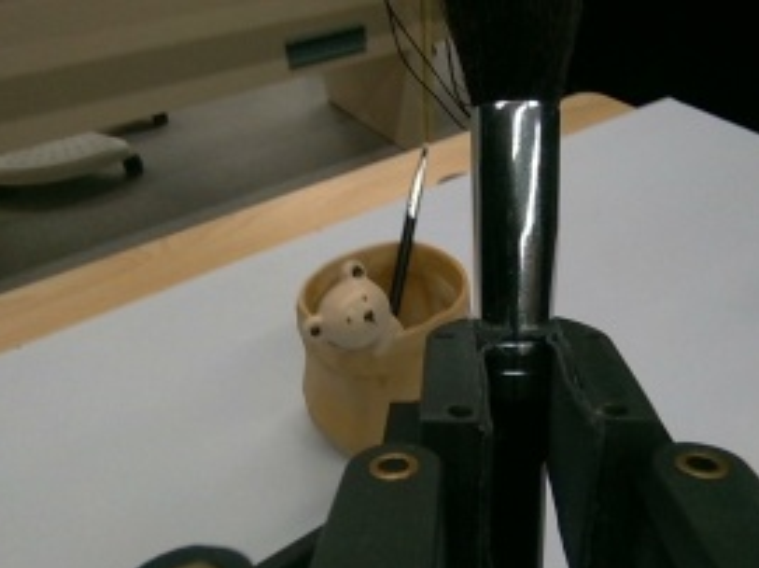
**width of the silver ferrule?**
I'd say 0.4 in.

**What does the small bear measure across?**
1.2 in

**Determine the length of the silver ferrule.**
1.2 in, roughly.

